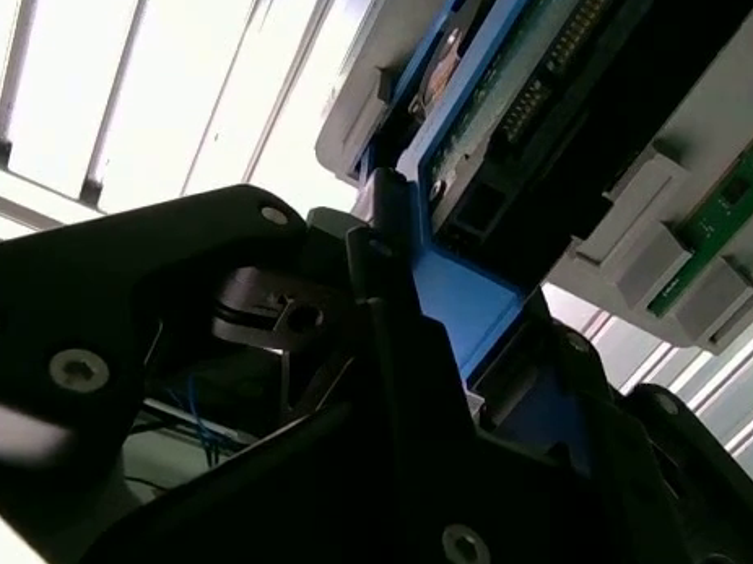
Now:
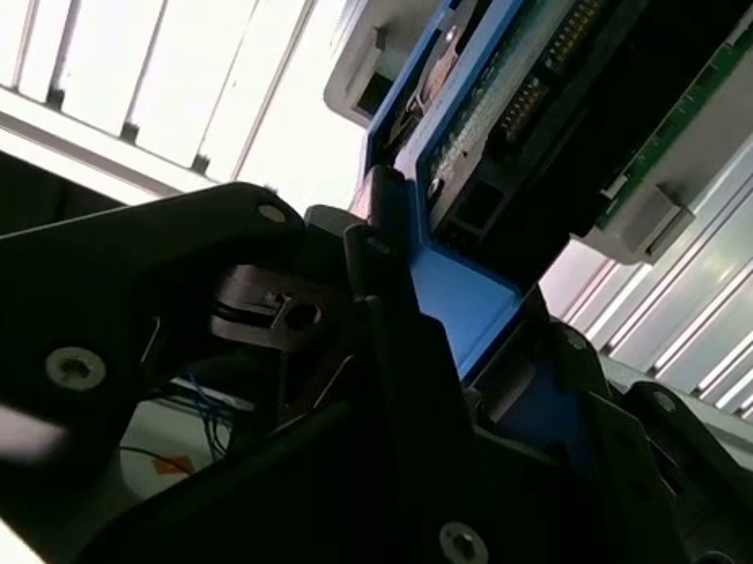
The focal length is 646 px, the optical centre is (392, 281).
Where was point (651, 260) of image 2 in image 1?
[715, 350]
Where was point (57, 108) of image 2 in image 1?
[3, 165]
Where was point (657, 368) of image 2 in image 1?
hidden
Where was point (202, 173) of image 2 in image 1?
hidden
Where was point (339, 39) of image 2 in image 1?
[339, 83]
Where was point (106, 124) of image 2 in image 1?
[62, 184]
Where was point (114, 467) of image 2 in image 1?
on the gripper
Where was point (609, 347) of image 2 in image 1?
hidden
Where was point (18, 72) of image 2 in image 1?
out of view
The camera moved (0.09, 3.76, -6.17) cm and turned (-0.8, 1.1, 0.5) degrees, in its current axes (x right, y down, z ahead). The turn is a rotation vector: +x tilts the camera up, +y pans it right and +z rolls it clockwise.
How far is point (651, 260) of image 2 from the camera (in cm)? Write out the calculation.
In image 1: (715, 350)
Lens distortion: small
Corrected for the turn = (715, 350) rotated by (0.8, -1.1, -0.5) degrees = (700, 338)
Shift in y = 338 − 260 = 78 px
Pixels from centre = 338 − 281 = 57 px
Depth = (focal length × move down − pixels from centre × move ahead) ÷ shift = (646 × 3.76 − 57 × (-6.17)) ÷ 78 = (2428.96 − (-351.69)) ÷ 78 = 2780.65 ÷ 78 = 35.6 cm
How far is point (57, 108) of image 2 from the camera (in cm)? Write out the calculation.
In image 1: (3, 165)
Lens distortion: small
Corrected for the turn = (3, 165) rotated by (0.8, -1.1, -0.5) degrees = (-16, 158)
Shift in x = -16 − 57 = -73 px
Pixels from centre = -16 − 392 = -408 px
Depth = (focal length × move right − pixels from centre × move ahead) ÷ shift = (646 × 0.09 − (-408) × (-6.17)) ÷ (-73) = (58.14 − 2517.36) ÷ (-73) = -2459.22 ÷ (-73) = 33.7 cm
